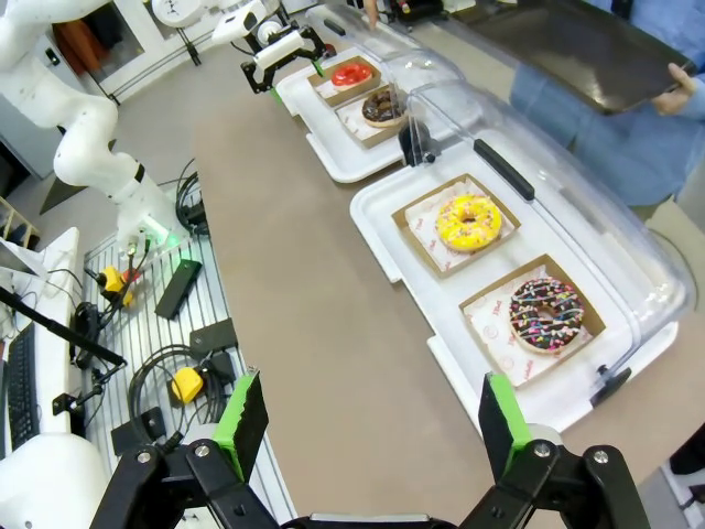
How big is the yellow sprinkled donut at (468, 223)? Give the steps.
Physical size: about 9.2 cm
Edge pixels: (436, 223), (500, 223)
Size in pixels = 500 - 436 = 64 px
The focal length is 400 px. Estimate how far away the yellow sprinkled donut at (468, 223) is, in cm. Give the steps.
Distance = focal length * physical size / size in pixels = 400 * 9.2 / 64 = 57.5 cm
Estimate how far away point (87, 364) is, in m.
0.819
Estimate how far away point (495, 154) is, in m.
0.371
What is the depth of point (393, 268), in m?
0.546
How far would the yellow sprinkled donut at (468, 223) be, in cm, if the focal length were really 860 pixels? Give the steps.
Distance = focal length * physical size / size in pixels = 860 * 9.2 / 64 = 123.6 cm
